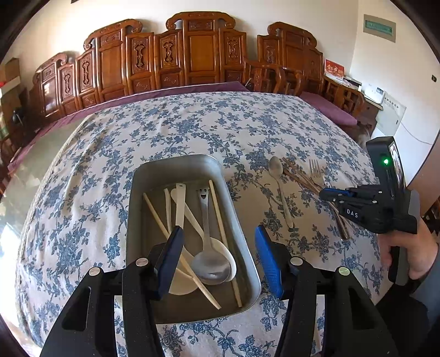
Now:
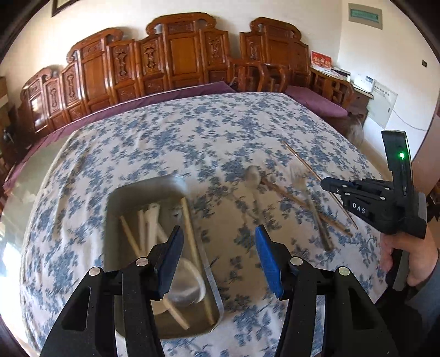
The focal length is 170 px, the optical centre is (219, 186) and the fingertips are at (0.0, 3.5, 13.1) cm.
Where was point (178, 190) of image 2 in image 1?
[207, 171]
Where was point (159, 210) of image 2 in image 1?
[185, 190]
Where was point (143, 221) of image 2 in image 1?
[170, 200]
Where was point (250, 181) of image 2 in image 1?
[274, 170]
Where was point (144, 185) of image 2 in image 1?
[173, 162]
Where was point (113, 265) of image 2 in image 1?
[135, 243]
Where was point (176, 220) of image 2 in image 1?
[204, 201]
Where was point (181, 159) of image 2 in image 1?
[205, 146]
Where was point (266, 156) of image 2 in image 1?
[286, 150]
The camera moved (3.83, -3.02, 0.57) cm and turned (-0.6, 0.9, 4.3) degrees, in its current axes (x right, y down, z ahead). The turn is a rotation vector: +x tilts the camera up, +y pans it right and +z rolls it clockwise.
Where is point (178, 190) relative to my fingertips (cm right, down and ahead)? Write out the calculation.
Same point in image 1: (207, 171)
Lens distortion: small
With the camera's turn undone = (207, 171) rotated by (0.6, -0.9, -4.3) degrees = (203, 170)
Shift in x = 203 - 178 = 25 px
Pixels from centre = 203 - 219 = -16 px
Depth = (focal length * move right - pixels from centre * move ahead) / shift = (170 * 3.83 - (-16) * 0.57) / 25 = (651.1 - (-9.12)) / 25 = 660.22 / 25 = 26.4 cm
Right of the camera ≈ -6.6 cm
Down from the camera ≈ 0.6 cm
Offset = (right, down, depth) - fingertips = (-6.6, 0.6, 26.4) - (0.0, 3.5, 13.1) = (-6.6, -2.9, 13.3) cm
Between the fingers? no
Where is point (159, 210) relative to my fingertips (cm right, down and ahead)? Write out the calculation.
Same point in image 1: (185, 190)
Lens distortion: too large to triangulate
Estimated depth ≈ 25.4 cm
Right of the camera ≈ -9.6 cm
Down from the camera ≈ 3.7 cm
Offset = (right, down, depth) - fingertips = (-9.6, 3.7, 25.4) - (0.0, 3.5, 13.1) = (-9.6, 0.2, 12.3) cm
Between the fingers? no
